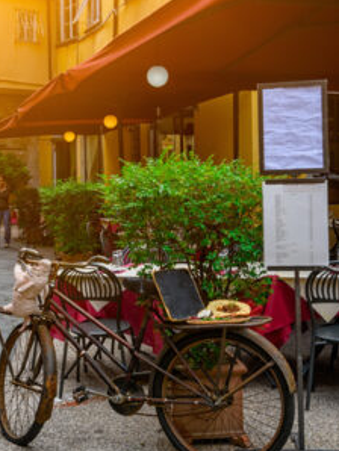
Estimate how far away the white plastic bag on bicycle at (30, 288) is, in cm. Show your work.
Edge pixels: (36, 260), (20, 317)
True span ~ 29.5 cm
Apparent span = sqrt((36 - 20)**2 + (317 - 260)**2) = 59 px
Focal length ~ 720 px
Distance from the camera = focal length * true span / apparent span = 720 * 29.5 / 59 = 360.0 cm
